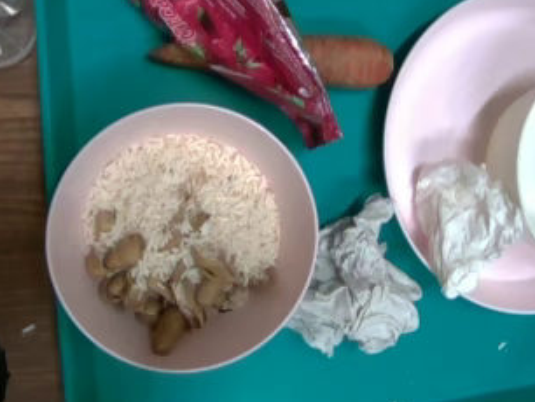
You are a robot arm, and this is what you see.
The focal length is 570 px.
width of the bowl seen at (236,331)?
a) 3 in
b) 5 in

b

